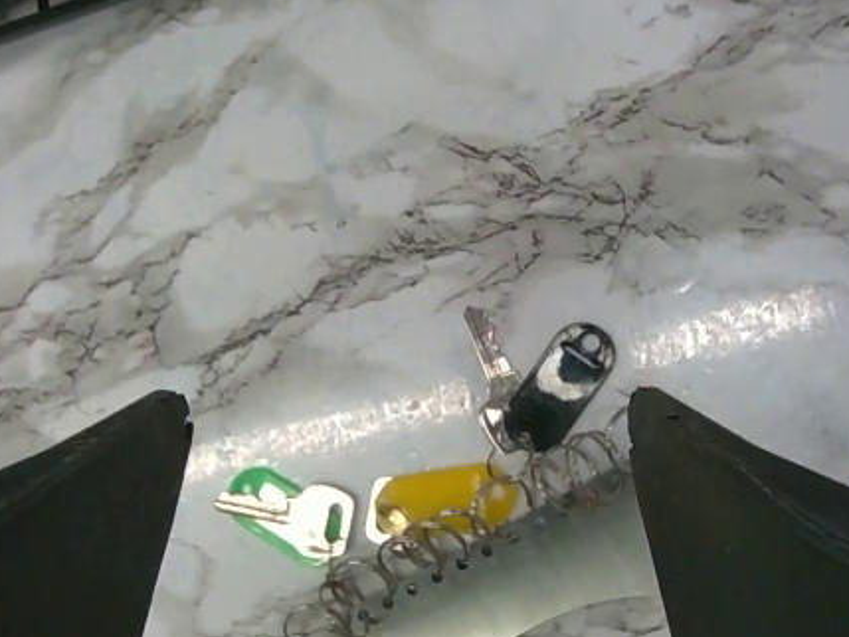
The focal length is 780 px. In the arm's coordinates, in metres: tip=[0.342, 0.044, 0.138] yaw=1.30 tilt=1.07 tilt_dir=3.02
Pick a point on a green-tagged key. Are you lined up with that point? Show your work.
Green-tagged key: pixel (287, 507)
Spot straight below the gripper: (513, 422)
Offset right in the image ~ -0.085 m
Offset up in the image ~ -0.030 m
Image right, in the arm's axes = (cos(yaw), sin(yaw)) = (cos(1.30), sin(1.30)) = (0.267, 0.964)
Image up, in the arm's axes = (-sin(yaw), cos(yaw)) = (-0.964, 0.267)
Move = offset right * image right + offset up * image up = -0.085 * (0.267, 0.964) + (-0.030) * (-0.964, 0.267) = (0.006, -0.090) m
Goal = tip + move = (0.342, 0.044) + (0.006, -0.090) = (0.348, -0.046) m
Length of the move = sqrt(0.006**2 + (-0.090)**2) = 0.090 m
Lined up (within 0.02 m)? 0.090 >= 0.02, so no
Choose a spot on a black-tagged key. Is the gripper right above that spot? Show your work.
Black-tagged key: pixel (559, 384)
Spot straight below the gripper: (513, 422)
Offset right in the image ~ 0.015 m
Offset up in the image ~ 0.013 m
Image right, in the arm's axes = (cos(yaw), sin(yaw)) = (cos(1.30), sin(1.30)) = (0.267, 0.964)
Image up, in the arm's axes = (-sin(yaw), cos(yaw)) = (-0.964, 0.267)
Move = offset right * image right + offset up * image up = 0.015 * (0.267, 0.964) + 0.013 * (-0.964, 0.267) = (-0.009, 0.018) m
Goal = tip + move = (0.342, 0.044) + (-0.009, 0.018) = (0.333, 0.062) m
Length of the move = sqrt((-0.009)**2 + 0.018**2) = 0.02012 m
Lined up (within 0.02 m)? 0.02012 >= 0.02, so no
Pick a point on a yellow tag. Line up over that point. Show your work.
Yellow tag: pixel (438, 501)
Spot straight below the gripper: (513, 422)
Offset right in the image ~ -0.028 m
Offset up in the image ~ -0.026 m
Image right, in the arm's axes = (cos(yaw), sin(yaw)) = (cos(1.30), sin(1.30)) = (0.267, 0.964)
Image up, in the arm's axes = (-sin(yaw), cos(yaw)) = (-0.964, 0.267)
Move = offset right * image right + offset up * image up = -0.028 * (0.267, 0.964) + (-0.026) * (-0.964, 0.267) = (0.018, -0.034) m
Goal = tip + move = (0.342, 0.044) + (0.018, -0.034) = (0.360, 0.010) m
Length of the move = sqrt(0.018**2 + (-0.034)**2) = 0.038 m
Lined up before the move (within 0.02 m)? 0.038 >= 0.02, so no
